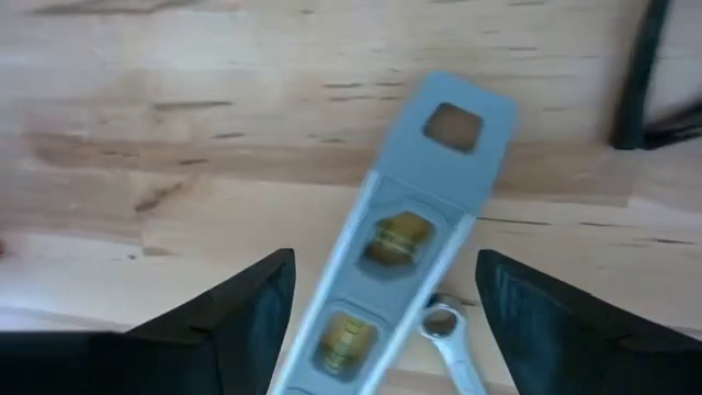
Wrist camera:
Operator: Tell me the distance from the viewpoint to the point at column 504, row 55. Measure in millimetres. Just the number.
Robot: 115
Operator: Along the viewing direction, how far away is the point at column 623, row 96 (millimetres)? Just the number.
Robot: 111
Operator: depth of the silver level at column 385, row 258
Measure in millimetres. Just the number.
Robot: 132
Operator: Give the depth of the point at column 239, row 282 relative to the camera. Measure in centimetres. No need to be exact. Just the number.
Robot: 8
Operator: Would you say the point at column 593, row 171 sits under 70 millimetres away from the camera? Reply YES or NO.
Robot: NO
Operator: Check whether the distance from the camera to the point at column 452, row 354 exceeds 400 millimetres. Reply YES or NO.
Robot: NO
